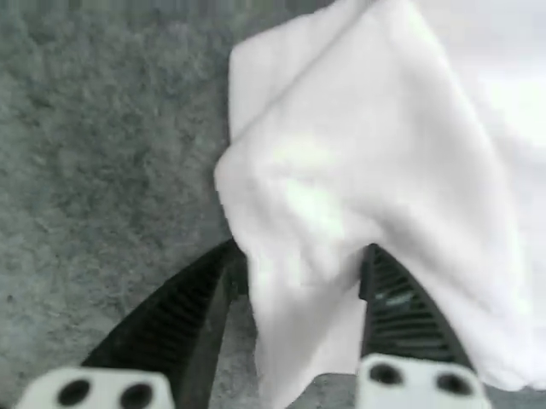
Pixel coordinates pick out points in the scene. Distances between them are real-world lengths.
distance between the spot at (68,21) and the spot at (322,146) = 2.6 inches
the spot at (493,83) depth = 3.6 inches
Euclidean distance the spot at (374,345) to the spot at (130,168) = 2.9 inches
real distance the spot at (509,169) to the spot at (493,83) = 1.0 inches
